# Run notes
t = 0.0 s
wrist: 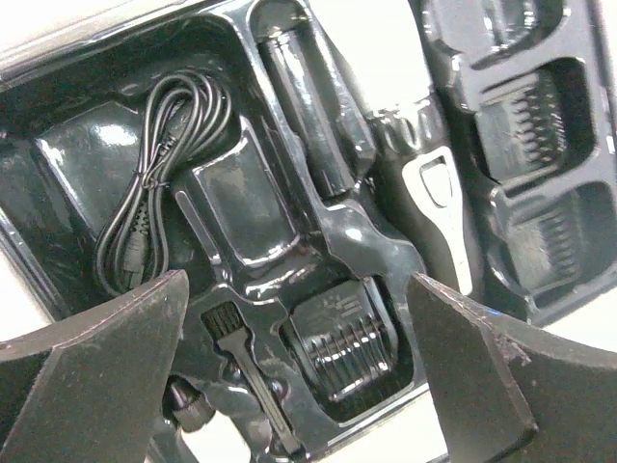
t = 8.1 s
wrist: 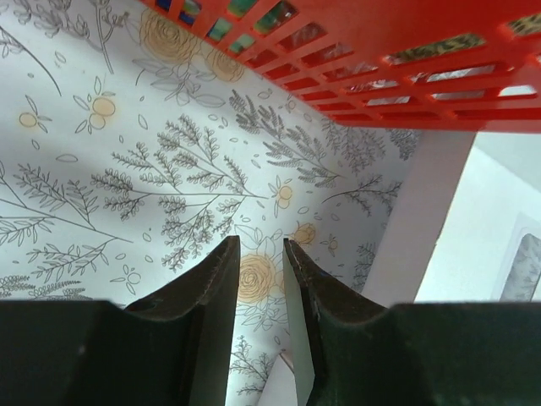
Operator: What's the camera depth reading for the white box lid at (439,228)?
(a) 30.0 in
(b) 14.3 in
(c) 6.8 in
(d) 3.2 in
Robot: c
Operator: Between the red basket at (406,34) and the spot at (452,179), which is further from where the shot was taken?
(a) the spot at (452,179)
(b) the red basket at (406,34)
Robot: a
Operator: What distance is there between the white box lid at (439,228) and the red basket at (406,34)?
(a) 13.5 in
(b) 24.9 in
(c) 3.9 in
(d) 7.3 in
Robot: c
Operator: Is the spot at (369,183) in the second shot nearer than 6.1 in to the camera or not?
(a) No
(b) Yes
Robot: a
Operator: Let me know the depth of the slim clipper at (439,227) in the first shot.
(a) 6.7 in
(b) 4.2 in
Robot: a
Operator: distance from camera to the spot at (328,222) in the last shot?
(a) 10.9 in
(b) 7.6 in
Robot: a
